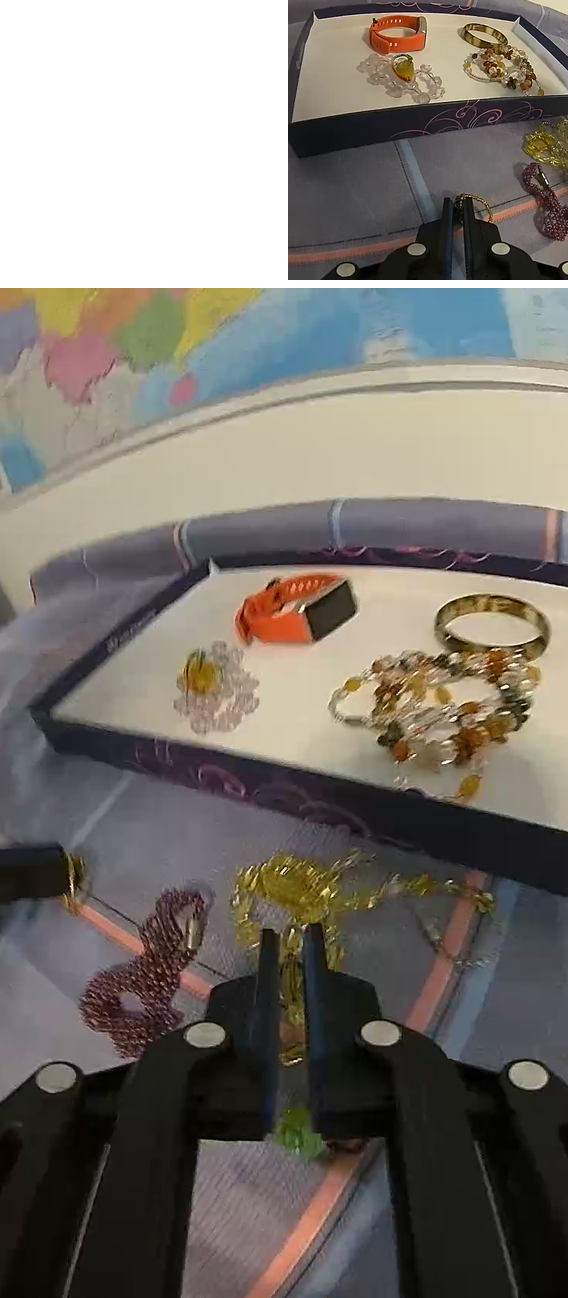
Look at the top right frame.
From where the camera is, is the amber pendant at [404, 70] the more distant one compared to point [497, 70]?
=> No
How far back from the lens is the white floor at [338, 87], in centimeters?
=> 17.5 centimeters from the camera.
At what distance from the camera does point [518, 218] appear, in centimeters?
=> Depth: 13.0 centimeters.
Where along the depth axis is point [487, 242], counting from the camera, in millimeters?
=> Maybe 84 millimeters.
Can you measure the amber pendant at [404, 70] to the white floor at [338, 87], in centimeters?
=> About 5.6 centimeters apart.
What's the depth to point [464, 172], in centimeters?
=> It's 14.7 centimeters away.
